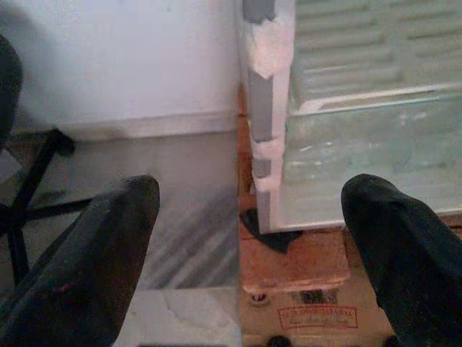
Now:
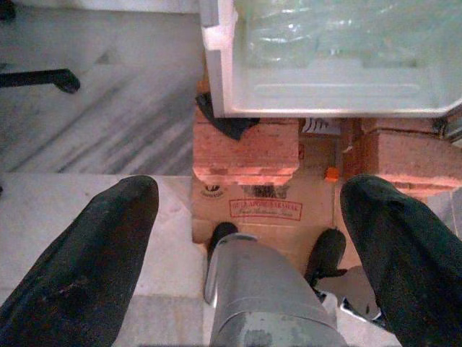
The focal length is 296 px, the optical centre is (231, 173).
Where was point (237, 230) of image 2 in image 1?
[290, 345]
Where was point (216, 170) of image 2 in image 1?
[267, 285]
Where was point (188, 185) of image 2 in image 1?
[233, 296]
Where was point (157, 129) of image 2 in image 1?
[199, 240]
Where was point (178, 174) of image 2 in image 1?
[223, 285]
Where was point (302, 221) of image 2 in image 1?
[359, 328]
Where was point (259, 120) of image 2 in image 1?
[302, 232]
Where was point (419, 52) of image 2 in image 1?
[445, 156]
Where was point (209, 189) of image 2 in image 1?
[256, 299]
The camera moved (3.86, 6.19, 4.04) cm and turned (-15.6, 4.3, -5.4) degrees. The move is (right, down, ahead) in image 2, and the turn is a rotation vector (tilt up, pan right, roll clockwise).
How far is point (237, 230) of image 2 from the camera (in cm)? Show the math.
Same point in image 1: (290, 345)
Lens distortion: small
With the camera's turn undone = (290, 345) rotated by (15.6, -4.3, 5.4) degrees = (251, 252)
Parallax in y = 252 - 230 = 22 px
Pixels from centre = 252 - 173 = 79 px
Depth = (focal length × move down - pixels from centre × move ahead) / parallax = (296 × 6.19 - 79 × 4.04) / 22 = (1832.24 - 319.16) / 22 = 1513.08 / 22 = 68.8 cm
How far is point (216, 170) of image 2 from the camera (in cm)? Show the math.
Same point in image 1: (267, 285)
Lens distortion: small
With the camera's turn undone = (267, 285) rotated by (15.6, -4.3, 5.4) degrees = (237, 201)
Parallax in y = 201 - 170 = 31 px
Pixels from centre = 201 - 173 = 28 px
Depth = (focal length × move down - pixels from centre × move ahead) / parallax = (296 × 6.19 - 28 × 4.04) / 31 = (1832.24 - 113.12) / 31 = 1719.12 / 31 = 55.5 cm
